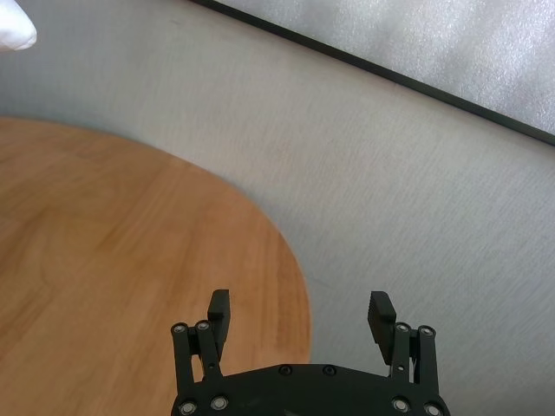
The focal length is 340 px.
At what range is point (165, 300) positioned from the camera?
1.056 ft

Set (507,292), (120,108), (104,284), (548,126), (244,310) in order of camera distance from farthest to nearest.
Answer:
(120,108) → (507,292) → (548,126) → (244,310) → (104,284)

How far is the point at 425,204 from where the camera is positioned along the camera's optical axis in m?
0.520

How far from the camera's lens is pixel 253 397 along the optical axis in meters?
0.105

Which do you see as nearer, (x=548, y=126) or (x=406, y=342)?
(x=406, y=342)

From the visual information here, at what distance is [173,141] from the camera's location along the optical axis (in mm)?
588

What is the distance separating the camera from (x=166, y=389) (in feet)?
0.822

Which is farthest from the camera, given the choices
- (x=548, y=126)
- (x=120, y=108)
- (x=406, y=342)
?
(x=120, y=108)

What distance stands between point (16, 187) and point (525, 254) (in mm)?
690

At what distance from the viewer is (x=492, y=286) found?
543 millimetres

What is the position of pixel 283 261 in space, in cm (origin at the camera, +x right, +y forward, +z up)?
(0.7, 43.6, -6.5)

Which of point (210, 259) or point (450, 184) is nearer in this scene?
point (210, 259)

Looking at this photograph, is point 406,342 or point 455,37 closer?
point 406,342

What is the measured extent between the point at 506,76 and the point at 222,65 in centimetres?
38.2

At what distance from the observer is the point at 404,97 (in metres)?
0.470

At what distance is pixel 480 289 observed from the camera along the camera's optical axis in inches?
21.64

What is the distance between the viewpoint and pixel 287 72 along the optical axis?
496 millimetres

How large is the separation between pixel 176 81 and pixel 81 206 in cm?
25.9

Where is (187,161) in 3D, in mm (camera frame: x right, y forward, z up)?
(-156, 595, 84)

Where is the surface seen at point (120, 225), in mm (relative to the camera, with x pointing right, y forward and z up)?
(-181, 392, -18)

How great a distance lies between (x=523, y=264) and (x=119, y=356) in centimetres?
56.0

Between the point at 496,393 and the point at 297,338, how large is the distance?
1.708ft

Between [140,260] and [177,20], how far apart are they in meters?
0.368
